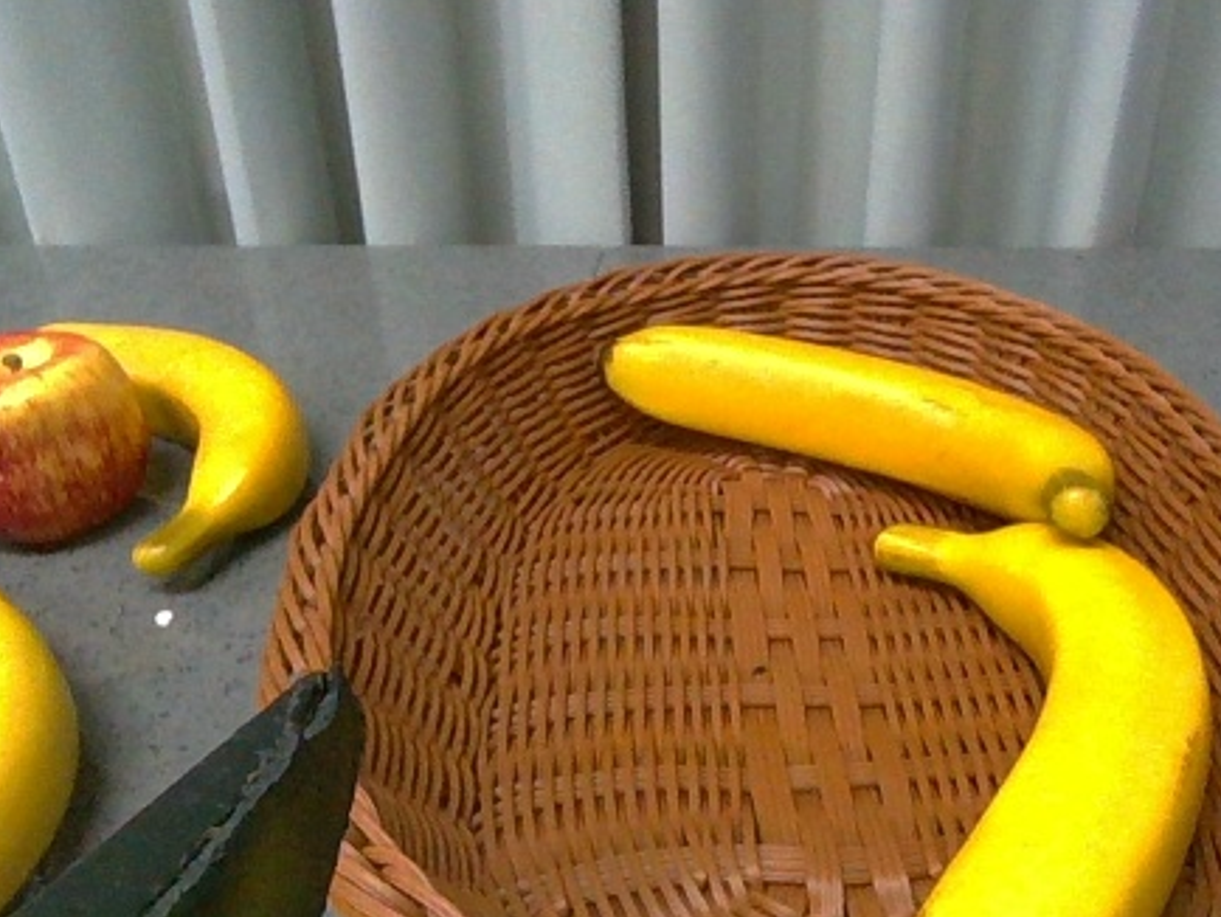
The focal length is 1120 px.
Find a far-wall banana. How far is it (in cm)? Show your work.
Pixel: (853, 420)
Endpoints: (616, 343), (1111, 486)
Size in pixels = sqrt((1111 - 616)^2 + (486 - 343)^2) = 515 px
Real size ≈ 17.6 cm
Distance = focal length * real size / size in pixels = 1120 * 17.6 / 515 = 38.3 cm
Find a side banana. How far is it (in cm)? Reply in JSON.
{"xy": [1070, 803], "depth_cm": 23.5}
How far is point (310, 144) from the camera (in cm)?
65.7
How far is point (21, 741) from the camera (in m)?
0.27
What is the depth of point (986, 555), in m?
0.33
